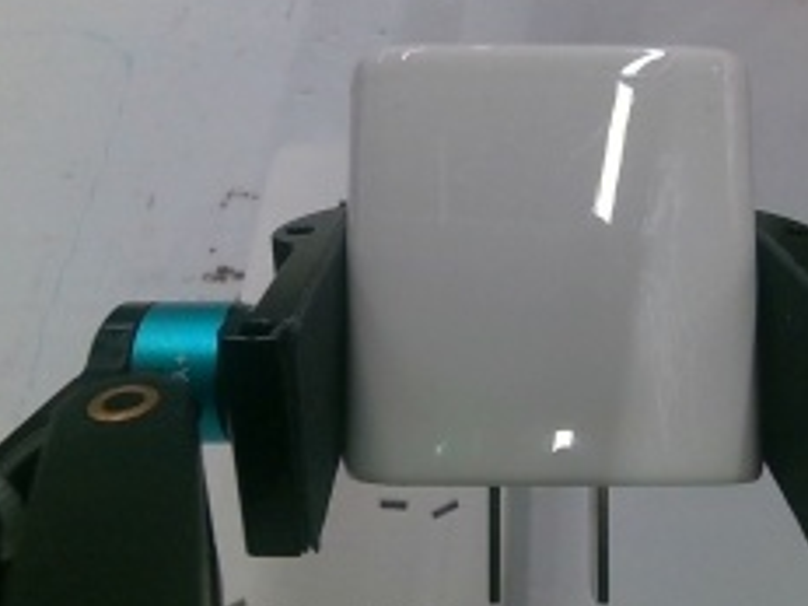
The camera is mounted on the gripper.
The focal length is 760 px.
Could you tell me whether the white charger block would fit into a gap 1 inch wide? (Y/N)
=> N
What's the depth of the white charger block in this frame? No need to be exact.
=> 4 inches
